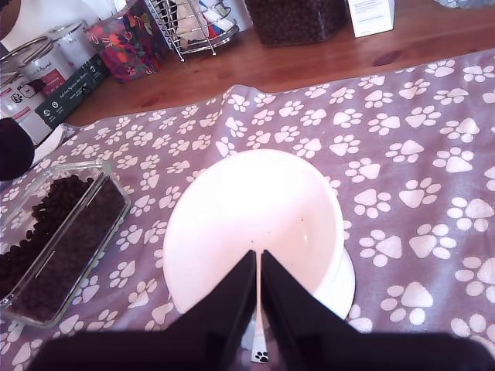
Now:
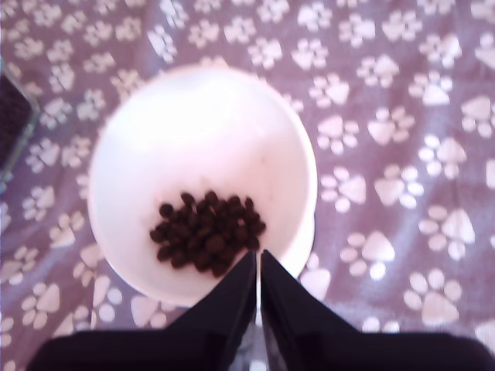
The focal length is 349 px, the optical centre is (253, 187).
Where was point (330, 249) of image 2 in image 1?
[371, 299]
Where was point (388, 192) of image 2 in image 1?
[422, 246]
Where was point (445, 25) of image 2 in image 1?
[461, 111]
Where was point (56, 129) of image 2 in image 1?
[141, 216]
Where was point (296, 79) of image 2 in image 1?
[333, 164]
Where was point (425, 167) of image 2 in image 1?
[454, 223]
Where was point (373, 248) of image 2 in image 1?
[412, 296]
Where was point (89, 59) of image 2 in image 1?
[171, 165]
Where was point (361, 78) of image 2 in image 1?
[390, 158]
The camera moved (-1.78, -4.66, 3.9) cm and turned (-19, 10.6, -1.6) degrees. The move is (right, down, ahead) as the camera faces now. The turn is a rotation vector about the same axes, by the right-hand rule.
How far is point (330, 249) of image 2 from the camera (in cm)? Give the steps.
Same point in image 1: (371, 299)
Lens distortion: small
Without the rotation = (371, 299) rotated by (19, -10.6, 1.6) degrees = (297, 179)
Disparity in y = 179 - 249 = -70 px
Pixels from centre = 179 - 187 = -8 px
Depth = (focal length * move down - pixels from centre * move ahead) / disparity = (349 * (-4.66) - (-8) * 3.9) / (-70) = (-1626.34 - (-31.2)) / (-70) = -1595.14 / (-70) = 22.8 cm
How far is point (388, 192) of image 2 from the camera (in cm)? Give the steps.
Same point in image 1: (422, 246)
Lens distortion: small
Without the rotation = (422, 246) rotated by (19, -10.6, 1.6) degrees = (347, 132)
Disparity in y = 132 - 192 = -60 px
Pixels from centre = 132 - 187 = -55 px
Depth = (focal length * move down - pixels from centre * move ahead) / disparity = (349 * (-4.66) - (-55) * 3.9) / (-60) = (-1626.34 - (-214.5)) / (-60) = -1411.84 / (-60) = 23.5 cm
